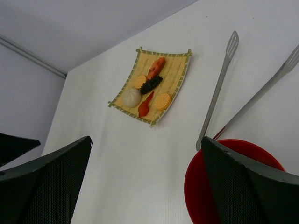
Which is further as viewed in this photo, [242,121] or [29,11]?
[29,11]

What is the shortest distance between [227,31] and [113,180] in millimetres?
479

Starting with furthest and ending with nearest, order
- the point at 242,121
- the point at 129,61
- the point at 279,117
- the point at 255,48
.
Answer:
the point at 129,61 > the point at 255,48 > the point at 242,121 > the point at 279,117

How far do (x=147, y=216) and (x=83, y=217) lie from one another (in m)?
0.22

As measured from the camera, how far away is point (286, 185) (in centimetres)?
5.8

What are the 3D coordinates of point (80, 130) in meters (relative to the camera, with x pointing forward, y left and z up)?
(0.678, 0.254, -0.065)

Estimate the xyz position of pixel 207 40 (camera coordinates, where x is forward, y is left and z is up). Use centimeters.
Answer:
(47.6, -15.2, 19.2)

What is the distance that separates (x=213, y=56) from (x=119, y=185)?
0.40 meters

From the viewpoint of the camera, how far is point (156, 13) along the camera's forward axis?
0.64m

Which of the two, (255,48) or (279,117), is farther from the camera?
(255,48)

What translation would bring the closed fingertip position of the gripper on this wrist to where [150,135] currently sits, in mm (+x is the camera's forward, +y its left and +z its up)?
(321, -5, -36)

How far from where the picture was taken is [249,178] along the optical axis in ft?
0.26

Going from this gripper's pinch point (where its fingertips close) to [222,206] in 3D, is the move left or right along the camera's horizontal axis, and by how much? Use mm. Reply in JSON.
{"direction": "right", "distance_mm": 47}

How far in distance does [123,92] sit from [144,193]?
1.026 ft

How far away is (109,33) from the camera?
2.406 feet

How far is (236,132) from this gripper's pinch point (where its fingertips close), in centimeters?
26.0

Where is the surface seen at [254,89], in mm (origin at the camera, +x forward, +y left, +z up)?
(357, -205, 47)

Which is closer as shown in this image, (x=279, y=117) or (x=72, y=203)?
(x=72, y=203)

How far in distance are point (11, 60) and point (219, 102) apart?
0.92 metres

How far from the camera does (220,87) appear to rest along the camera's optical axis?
1.320 feet

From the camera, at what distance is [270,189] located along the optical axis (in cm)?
6.6

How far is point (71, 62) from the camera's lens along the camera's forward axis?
36.52 inches

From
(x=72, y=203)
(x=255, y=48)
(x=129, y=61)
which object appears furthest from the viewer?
(x=129, y=61)

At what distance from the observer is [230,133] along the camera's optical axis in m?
0.35

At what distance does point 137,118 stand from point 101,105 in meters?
0.21

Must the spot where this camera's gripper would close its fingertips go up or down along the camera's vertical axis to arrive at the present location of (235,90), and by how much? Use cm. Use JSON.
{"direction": "up", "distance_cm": 6.9}

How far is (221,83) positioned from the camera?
40.4 centimetres
